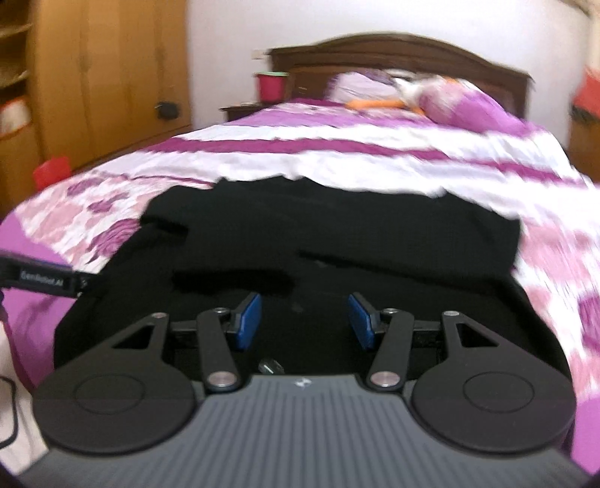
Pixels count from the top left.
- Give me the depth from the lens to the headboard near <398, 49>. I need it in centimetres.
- 169.1 cm
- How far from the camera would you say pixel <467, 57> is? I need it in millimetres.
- 1524 mm
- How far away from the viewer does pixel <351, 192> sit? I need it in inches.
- 15.7 in
